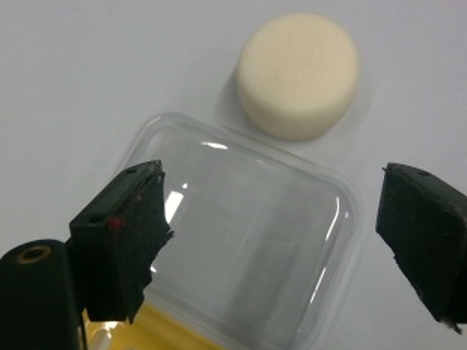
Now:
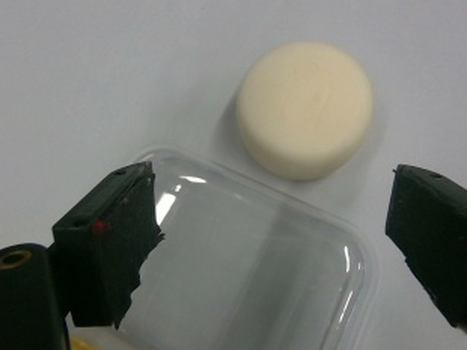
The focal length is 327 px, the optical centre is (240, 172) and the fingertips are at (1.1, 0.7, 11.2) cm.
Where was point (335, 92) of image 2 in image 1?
[324, 56]
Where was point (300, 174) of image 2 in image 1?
[294, 130]
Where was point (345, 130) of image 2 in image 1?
[333, 88]
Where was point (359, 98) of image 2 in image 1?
[346, 61]
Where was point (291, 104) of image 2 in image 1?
[285, 66]
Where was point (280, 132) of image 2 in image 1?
[275, 89]
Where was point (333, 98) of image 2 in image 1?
[323, 61]
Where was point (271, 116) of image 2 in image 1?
[267, 76]
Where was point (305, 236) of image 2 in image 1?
[298, 188]
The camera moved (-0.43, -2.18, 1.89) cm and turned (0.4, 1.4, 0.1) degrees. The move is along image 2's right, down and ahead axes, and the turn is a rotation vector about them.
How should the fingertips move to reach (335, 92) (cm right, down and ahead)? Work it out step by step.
In image 1: (324, 56)
Lens distortion: small
Without the rotation = (324, 56) rotated by (-0.4, -1.4, -0.1) degrees = (315, 59)
Disparity in y = 59 − 92 = -33 px
Pixels from centre = 59 − 172 = -113 px
Depth = (focal length × move down − pixels from centre × move ahead) ÷ disparity = (327 × (-2.18) − (-113) × 1.89) ÷ (-33) = (-712.86 − (-213.57)) ÷ (-33) = -499.29 ÷ (-33) = 15.1 cm
Right of the camera = (x − centre x) × depth ÷ focal length = (335 − 240) × 15.1 ÷ 327 = 4.4 cm
Down from the camera = (y − centre y) × depth ÷ focal length = (92 − 172) × 15.1 ÷ 327 = -3.7 cm
From the fingertips = (right, down, depth) − fingertips = (4.4, -3.7, 15.1) − (1.1, 0.7, 11.2) = (3.3, -4.4, 3.9) cm
If I closed now, would that point be between the fingertips? no
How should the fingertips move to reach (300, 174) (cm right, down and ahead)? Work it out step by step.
In image 1: (294, 130)
Lens distortion: small
Without the rotation = (294, 130) rotated by (-0.4, -1.4, -0.1) degrees = (286, 132)
Disparity in y = 132 − 174 = -42 px
Pixels from centre = 132 − 172 = -40 px
Depth = (focal length × move down − pixels from centre × move ahead) ÷ disparity = (327 × (-2.18) − (-40) × 1.89) ÷ (-42) = (-712.86 − (-75.6)) ÷ (-42) = -637.26 ÷ (-42) = 15.2 cm
Right of the camera = (x − centre x) × depth ÷ focal length = (300 − 240) × 15.2 ÷ 327 = 2.8 cm
Down from the camera = (y − centre y) × depth ÷ focal length = (174 − 172) × 15.2 ÷ 327 = 0.1 cm
From the fingertips = (right, down, depth) − fingertips = (2.8, 0.1, 15.2) − (1.1, 0.7, 11.2) = (1.7, -0.6, 4.0) cm
If I closed now, would that point be between the fingertips? no
